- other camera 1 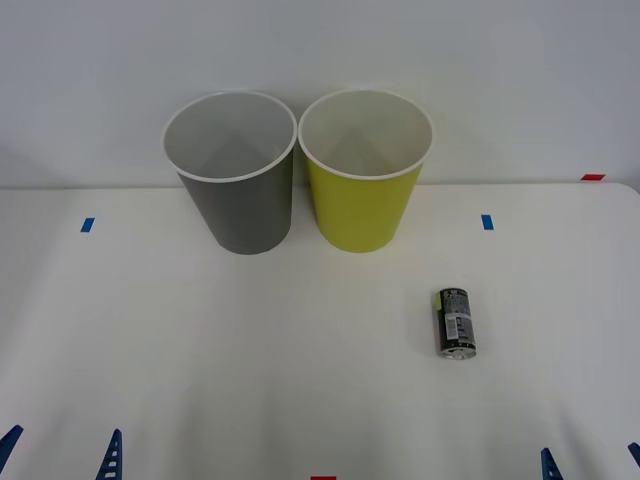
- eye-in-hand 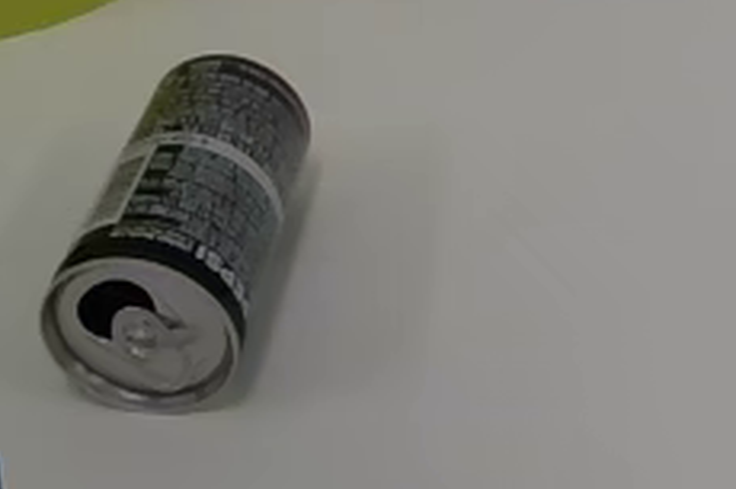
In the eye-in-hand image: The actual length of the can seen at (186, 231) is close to 11.3 centimeters.
